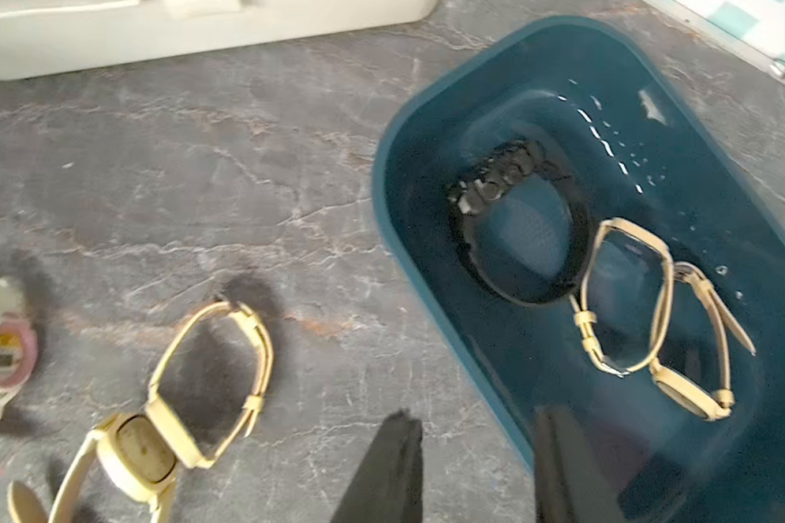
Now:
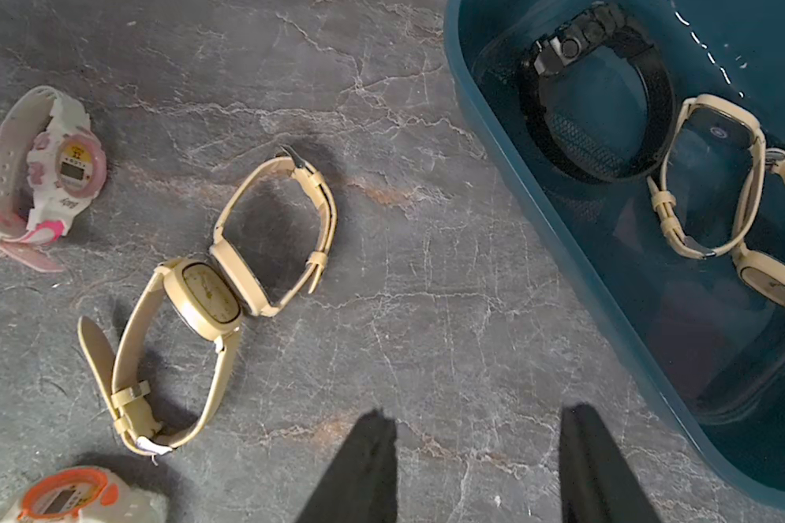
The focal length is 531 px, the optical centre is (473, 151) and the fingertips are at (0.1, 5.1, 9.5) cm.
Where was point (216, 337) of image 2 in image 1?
[150, 497]
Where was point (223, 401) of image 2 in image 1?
out of view
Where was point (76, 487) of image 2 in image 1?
out of view
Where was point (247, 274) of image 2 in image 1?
[180, 431]
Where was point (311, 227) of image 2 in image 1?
[248, 365]
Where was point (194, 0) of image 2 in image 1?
[132, 139]
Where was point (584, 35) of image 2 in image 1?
[503, 177]
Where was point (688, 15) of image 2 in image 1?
[606, 134]
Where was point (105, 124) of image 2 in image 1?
[39, 271]
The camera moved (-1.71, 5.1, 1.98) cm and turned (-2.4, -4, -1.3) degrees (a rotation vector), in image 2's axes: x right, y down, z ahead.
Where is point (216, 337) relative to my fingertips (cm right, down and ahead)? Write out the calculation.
In image 1: (150, 497)
Lens distortion: small, but non-square pixels can throw off triangulation
Depth ≈ 20.8 cm
Right of the camera ≈ -10.1 cm
Down from the camera ≈ 6.8 cm
Offset = (right, down, depth) - fingertips = (-10.1, 6.8, 20.8) - (0.1, 5.1, 9.5) = (-10.2, 1.7, 11.3) cm
Between the fingers? no
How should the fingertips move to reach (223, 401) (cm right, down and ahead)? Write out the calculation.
In image 1: out of view, so can't triangulate
Depth ≈ 22.9 cm
Right of the camera ≈ -10.8 cm
Down from the camera ≈ 10.1 cm
Offset = (right, down, depth) - fingertips = (-10.8, 10.1, 22.9) - (0.1, 5.1, 9.5) = (-10.9, 5.0, 13.4) cm
Between the fingers? no
